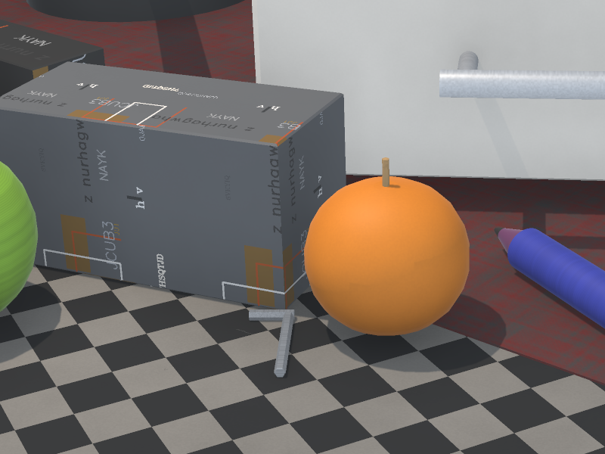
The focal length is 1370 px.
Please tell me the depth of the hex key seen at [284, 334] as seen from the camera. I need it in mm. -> 496
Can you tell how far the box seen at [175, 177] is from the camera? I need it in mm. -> 514
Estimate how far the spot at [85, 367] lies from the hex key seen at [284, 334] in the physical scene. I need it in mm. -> 72
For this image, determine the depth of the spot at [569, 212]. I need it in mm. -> 590
